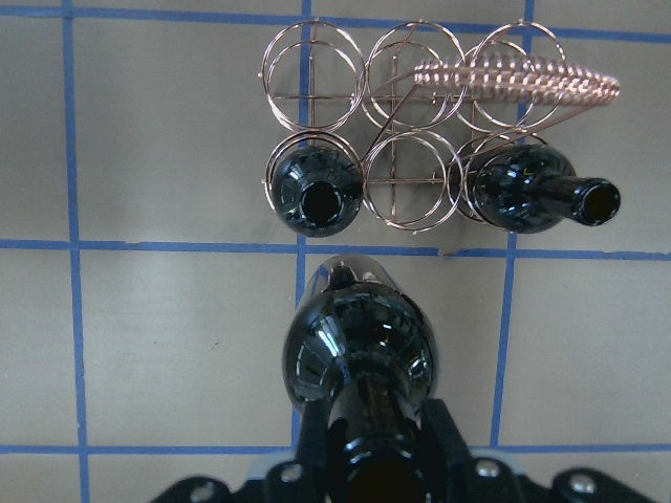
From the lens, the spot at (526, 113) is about 0.516 m away.
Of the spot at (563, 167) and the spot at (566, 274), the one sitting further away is the spot at (566, 274).
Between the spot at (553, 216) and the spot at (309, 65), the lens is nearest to the spot at (553, 216).
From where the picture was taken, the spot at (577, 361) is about 0.574 m away.
